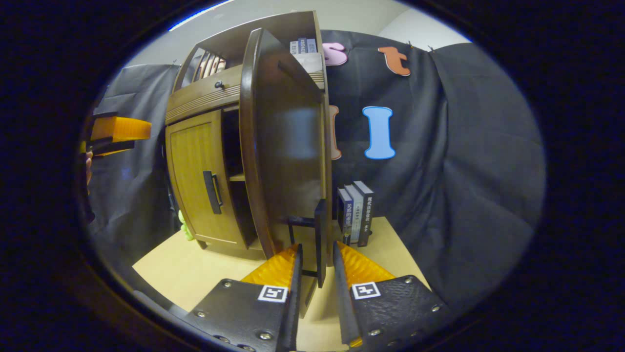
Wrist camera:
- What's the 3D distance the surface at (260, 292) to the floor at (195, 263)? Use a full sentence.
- The straight-line distance between the surface at (260, 292) and the floor at (195, 263) is 67.7 cm.
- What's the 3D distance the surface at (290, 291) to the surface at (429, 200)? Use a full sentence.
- The straight-line distance between the surface at (290, 291) and the surface at (429, 200) is 96.8 cm.
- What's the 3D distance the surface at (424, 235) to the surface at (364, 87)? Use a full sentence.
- The straight-line distance between the surface at (424, 235) and the surface at (364, 87) is 107.8 cm.
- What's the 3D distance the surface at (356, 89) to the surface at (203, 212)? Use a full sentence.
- The straight-line distance between the surface at (356, 89) and the surface at (203, 212) is 88.3 cm.
